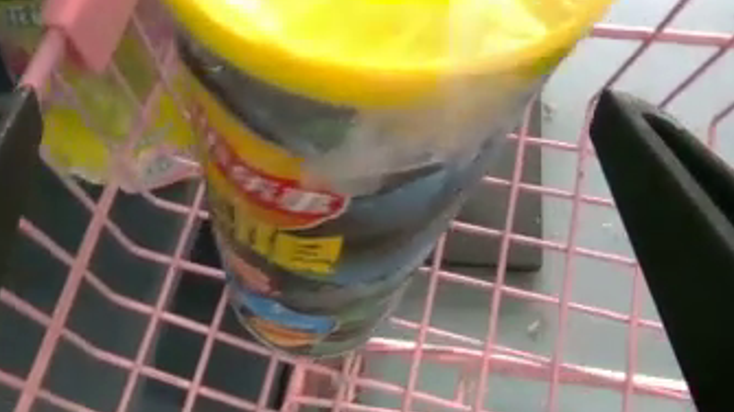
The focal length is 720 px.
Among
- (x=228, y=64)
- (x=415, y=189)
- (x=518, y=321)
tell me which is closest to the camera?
(x=228, y=64)

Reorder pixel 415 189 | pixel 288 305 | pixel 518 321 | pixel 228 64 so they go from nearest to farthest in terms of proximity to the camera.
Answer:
pixel 228 64 < pixel 415 189 < pixel 288 305 < pixel 518 321

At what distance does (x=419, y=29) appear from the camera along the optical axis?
0.284 feet

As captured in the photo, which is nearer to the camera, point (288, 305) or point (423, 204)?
point (423, 204)

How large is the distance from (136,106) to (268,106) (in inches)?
10.85

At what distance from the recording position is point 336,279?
0.555 ft

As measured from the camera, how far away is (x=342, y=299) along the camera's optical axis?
0.187 m

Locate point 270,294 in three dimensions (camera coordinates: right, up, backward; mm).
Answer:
(-26, -23, -192)

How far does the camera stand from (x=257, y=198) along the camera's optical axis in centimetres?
13.1

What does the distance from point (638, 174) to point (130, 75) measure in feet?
0.916

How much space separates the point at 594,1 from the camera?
94mm

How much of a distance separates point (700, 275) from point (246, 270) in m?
0.111

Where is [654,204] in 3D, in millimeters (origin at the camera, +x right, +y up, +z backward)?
(40, 1, -110)

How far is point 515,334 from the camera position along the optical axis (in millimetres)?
915

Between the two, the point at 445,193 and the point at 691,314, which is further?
the point at 445,193

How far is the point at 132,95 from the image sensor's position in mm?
333

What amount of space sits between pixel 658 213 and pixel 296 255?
0.233 feet

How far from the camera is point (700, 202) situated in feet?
0.324

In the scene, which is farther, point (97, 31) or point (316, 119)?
point (97, 31)

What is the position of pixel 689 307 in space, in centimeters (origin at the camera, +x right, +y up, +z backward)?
(4.2, -1.3, -10.4)

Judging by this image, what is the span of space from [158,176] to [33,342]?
115mm

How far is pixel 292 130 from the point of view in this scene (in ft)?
0.327

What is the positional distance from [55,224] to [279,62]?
1.232 feet
